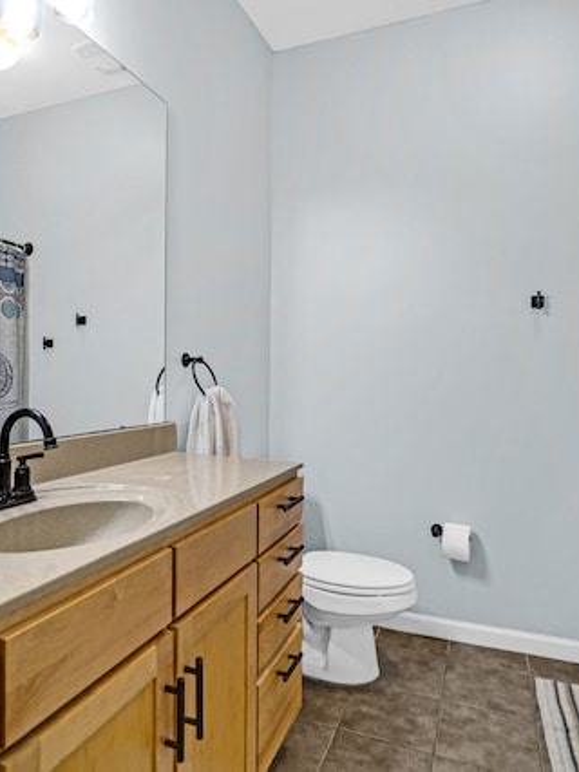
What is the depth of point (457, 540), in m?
2.23
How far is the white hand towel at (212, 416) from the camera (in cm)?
189.3
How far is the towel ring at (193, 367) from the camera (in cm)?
202.0
